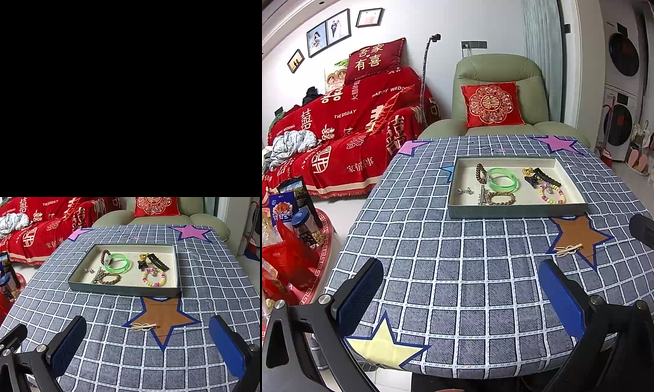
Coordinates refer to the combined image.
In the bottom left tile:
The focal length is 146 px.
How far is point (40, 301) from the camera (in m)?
0.338
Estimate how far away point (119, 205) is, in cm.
166.5
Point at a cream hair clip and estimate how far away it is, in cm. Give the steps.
Location: (143, 326)
Edge pixels: (130, 327), (158, 327)
Size in the image = 158 - 130 = 28 px
Physical size ≈ 5.7 cm
Depth = focal length · physical size / size in the image = 146 · 5.7 / 28 = 29.7 cm
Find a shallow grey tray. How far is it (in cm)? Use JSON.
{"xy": [125, 290], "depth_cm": 34.0}
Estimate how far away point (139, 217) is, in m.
1.186
